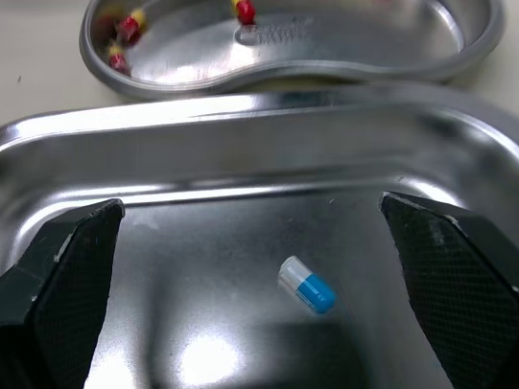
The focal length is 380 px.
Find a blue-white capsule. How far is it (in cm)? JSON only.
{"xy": [307, 284], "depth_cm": 12.0}
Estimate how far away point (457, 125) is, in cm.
12.5
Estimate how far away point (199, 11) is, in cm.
20.6
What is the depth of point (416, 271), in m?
0.084
